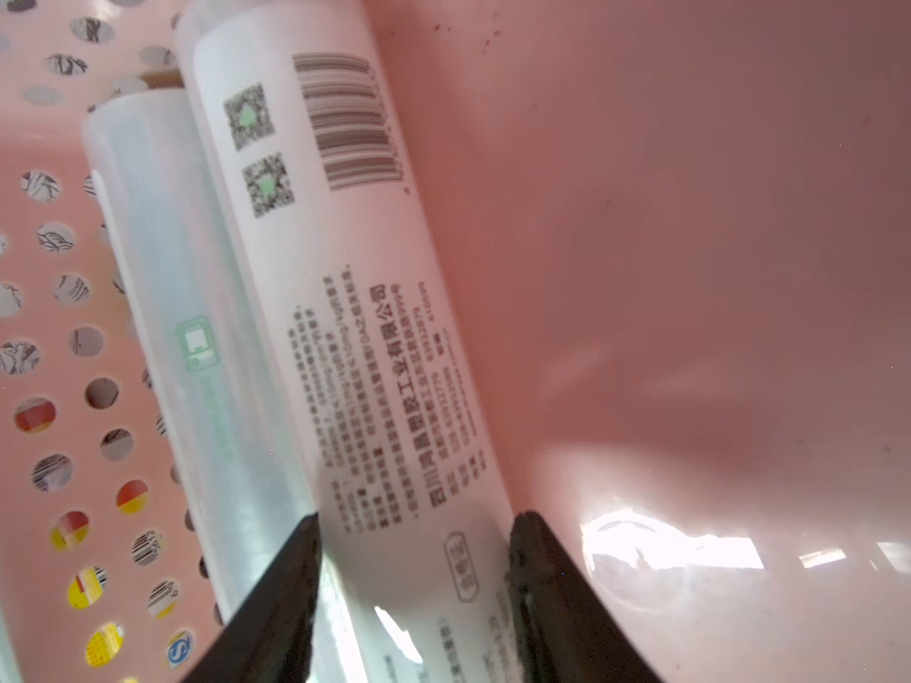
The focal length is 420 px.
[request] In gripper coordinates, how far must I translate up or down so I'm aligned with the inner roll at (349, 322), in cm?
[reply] up by 4.6 centimetres
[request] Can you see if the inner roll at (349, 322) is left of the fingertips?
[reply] yes
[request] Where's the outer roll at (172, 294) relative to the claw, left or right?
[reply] left
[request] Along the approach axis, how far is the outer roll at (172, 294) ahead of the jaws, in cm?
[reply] approximately 3.7 centimetres
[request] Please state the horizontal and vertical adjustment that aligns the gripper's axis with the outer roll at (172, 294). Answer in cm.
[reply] left by 6.6 centimetres, up by 3.9 centimetres
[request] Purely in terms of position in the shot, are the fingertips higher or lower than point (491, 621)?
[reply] higher
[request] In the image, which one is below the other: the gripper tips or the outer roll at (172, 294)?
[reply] the gripper tips
